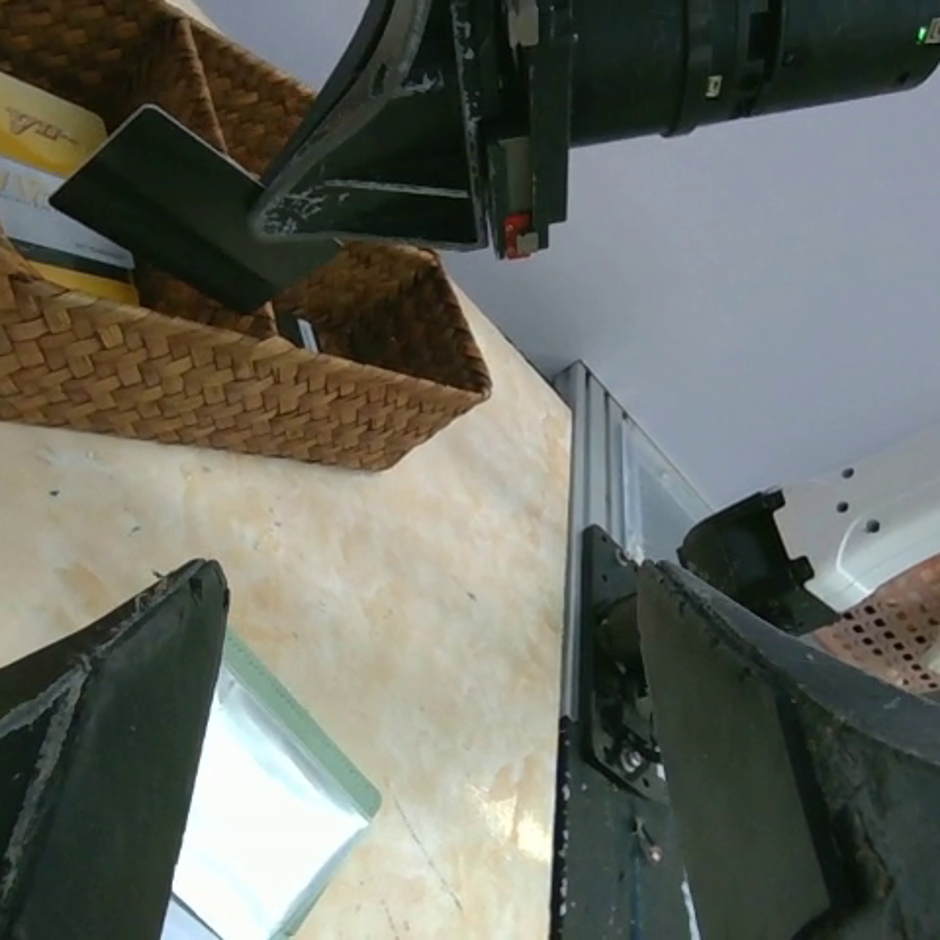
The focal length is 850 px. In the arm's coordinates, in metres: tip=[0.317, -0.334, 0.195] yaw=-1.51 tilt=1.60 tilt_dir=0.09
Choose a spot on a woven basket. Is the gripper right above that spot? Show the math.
Woven basket: pixel (175, 371)
Where the gripper would land: (11, 845)
Error right in the picture ≈ -0.015 m, after correcting for the viewing angle (in raw pixels, the point is right of the landing spot)
Error up in the picture ≈ 0.152 m
Picture right, in the arm's axes = (cos(yaw), sin(yaw)) = (cos(-1.51), sin(-1.51)) = (0.061, -0.998)
Picture up, in the arm's axes = (-sin(yaw), cos(yaw)) = (0.998, 0.061)
Move = error right × picture right + error up × picture up = -0.015 × (0.061, -0.998) + 0.152 × (0.998, 0.061) = (0.151, 0.024) m
Target = tip + move = (0.317, -0.334) + (0.151, 0.024) = (0.468, -0.310) m
Distance to move = √(0.151² + 0.024²) = 0.153 m
Lined up (within 0.02 m)? 0.153 ≥ 0.02, so no
